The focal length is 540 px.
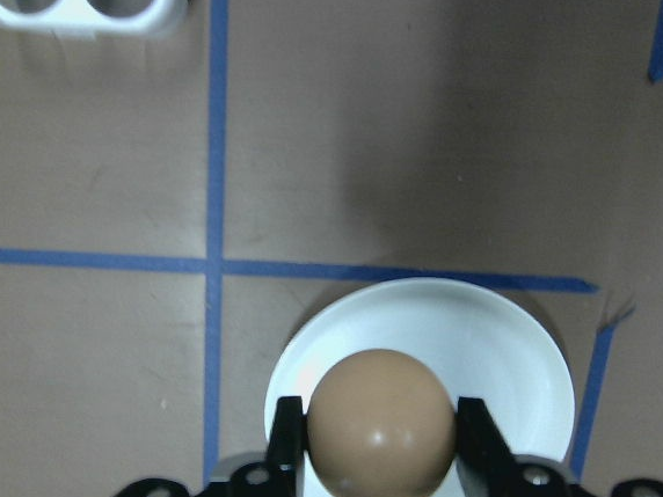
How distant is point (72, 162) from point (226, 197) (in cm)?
8.1

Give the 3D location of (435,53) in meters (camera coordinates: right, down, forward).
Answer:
(0.050, -0.094, 0.260)

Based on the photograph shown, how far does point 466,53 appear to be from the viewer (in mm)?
260

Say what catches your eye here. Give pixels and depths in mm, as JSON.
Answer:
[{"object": "brown egg", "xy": [380, 429], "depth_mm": 136}, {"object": "white plate", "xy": [509, 346], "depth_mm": 292}]

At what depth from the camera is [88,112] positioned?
26.9cm

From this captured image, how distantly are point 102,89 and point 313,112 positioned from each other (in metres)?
0.105

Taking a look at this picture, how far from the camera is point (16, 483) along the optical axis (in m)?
0.327

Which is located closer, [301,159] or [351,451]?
[351,451]

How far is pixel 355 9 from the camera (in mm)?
256

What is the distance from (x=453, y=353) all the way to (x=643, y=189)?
129 millimetres

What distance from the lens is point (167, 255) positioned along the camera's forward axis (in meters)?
0.288

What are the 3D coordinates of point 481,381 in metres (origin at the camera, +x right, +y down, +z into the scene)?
(0.084, 0.074, 0.299)

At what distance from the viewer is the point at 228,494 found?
104 millimetres

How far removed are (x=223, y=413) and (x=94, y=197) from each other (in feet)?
0.463

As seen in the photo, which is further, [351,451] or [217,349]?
[217,349]

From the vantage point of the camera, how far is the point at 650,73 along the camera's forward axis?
261 millimetres

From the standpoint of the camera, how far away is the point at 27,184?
0.279 m
